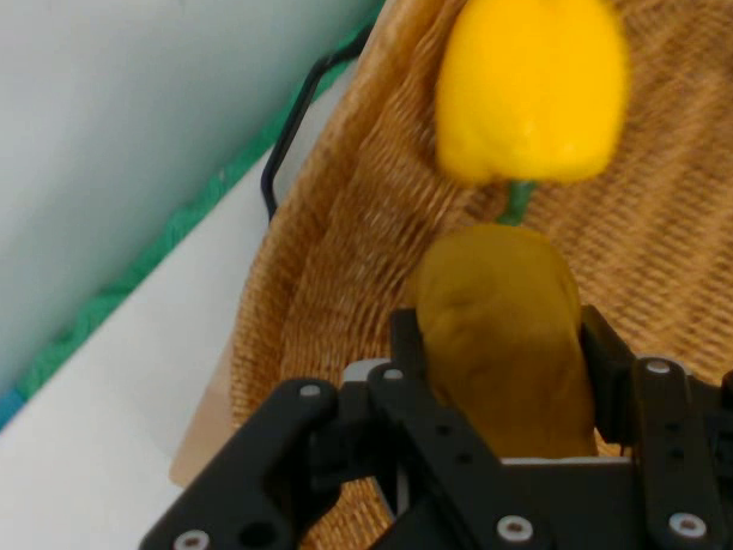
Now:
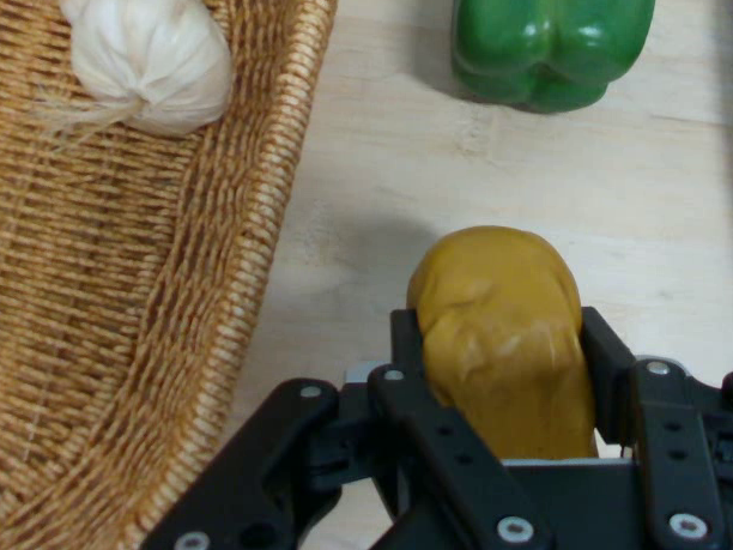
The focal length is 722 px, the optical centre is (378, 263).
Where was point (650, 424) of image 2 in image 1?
on the gripper
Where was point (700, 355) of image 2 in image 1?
out of view
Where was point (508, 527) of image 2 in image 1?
on the gripper
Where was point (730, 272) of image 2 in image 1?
out of view
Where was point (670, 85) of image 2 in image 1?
out of view
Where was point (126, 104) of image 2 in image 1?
out of view
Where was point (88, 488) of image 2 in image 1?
out of view
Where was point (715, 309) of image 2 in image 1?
out of view
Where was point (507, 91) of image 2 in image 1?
out of view
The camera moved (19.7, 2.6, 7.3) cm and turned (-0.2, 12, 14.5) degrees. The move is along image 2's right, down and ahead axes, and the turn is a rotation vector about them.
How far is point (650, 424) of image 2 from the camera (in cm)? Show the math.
Same point in image 1: it moves with the camera, so can't triangulate
Estimated depth ~ 11.8 cm
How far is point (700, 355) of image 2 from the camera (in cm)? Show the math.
Same point in image 1: out of view, so can't triangulate
Estimated depth ~ 25.6 cm
